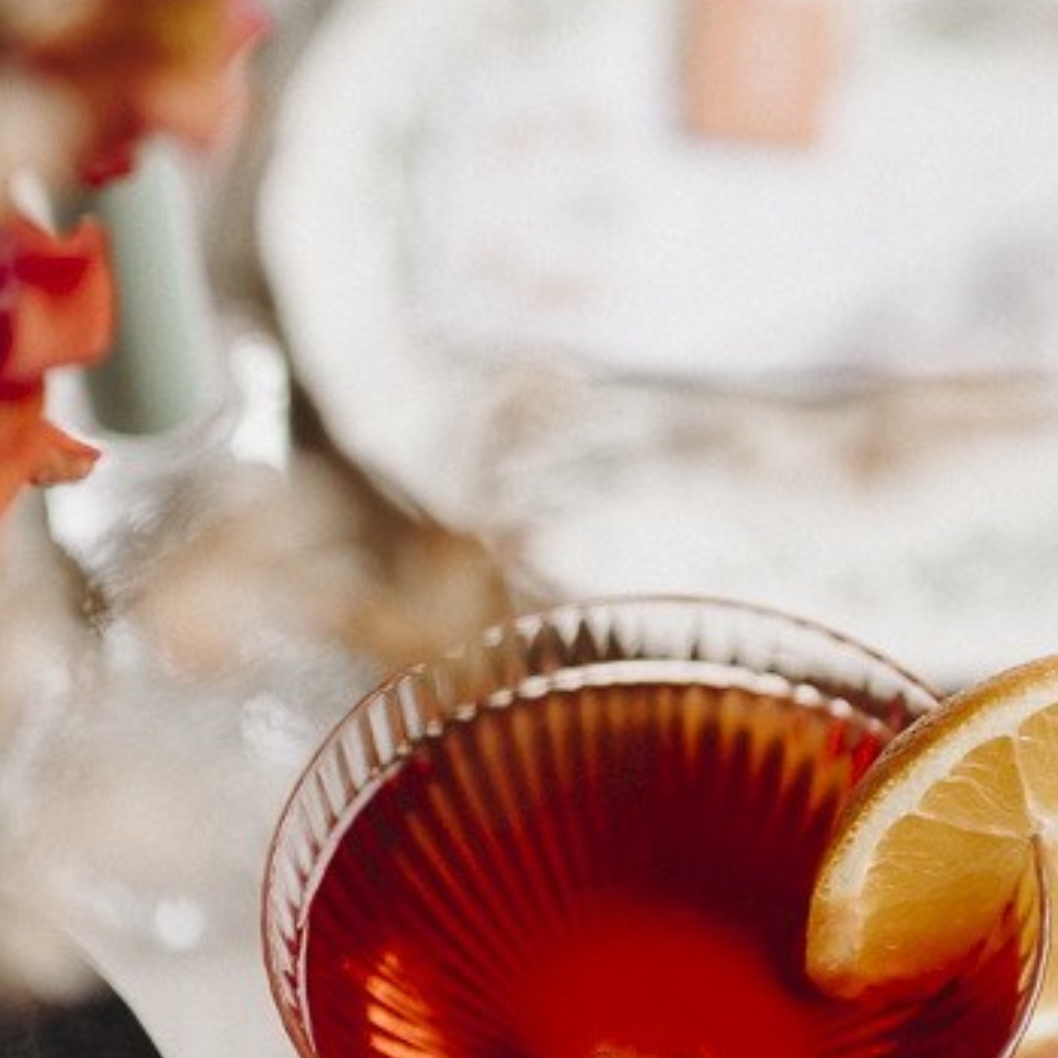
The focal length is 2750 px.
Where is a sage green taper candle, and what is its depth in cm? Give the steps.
Position in the image: (153, 301)
Opposite edges: (153, 140), (153, 435)
Apparent size = 435 - 140 = 295 px
Actual size ≈ 4.7 cm
Depth = focal length × actual size / apparent size = 2750 × 4.7 / 295 = 43.8 cm
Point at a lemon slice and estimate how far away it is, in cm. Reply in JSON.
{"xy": [1050, 789], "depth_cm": 33.6}
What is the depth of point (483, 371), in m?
0.477
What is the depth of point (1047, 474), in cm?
46.6
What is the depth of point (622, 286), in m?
0.493
